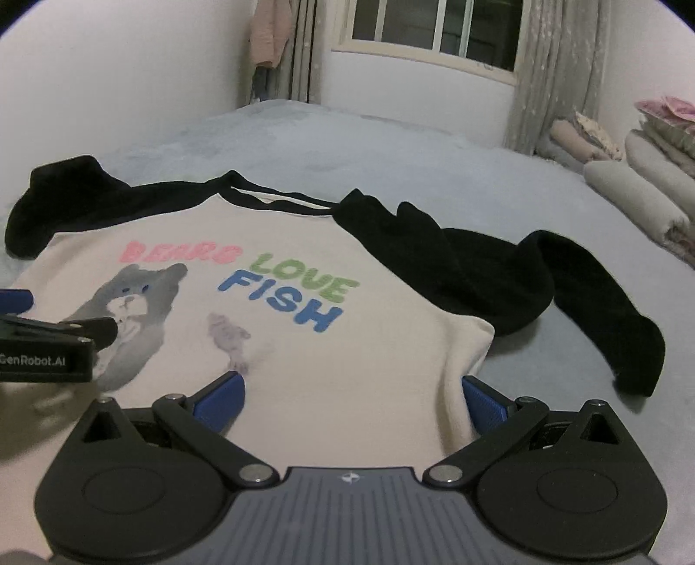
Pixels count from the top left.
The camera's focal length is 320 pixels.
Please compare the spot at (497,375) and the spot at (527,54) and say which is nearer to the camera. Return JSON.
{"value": "spot at (497,375)"}

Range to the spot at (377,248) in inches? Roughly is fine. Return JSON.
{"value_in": 10}

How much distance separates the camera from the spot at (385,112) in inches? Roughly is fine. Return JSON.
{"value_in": 84}

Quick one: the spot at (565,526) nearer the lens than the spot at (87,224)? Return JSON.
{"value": true}

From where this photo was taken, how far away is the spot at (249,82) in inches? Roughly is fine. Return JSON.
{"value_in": 75}

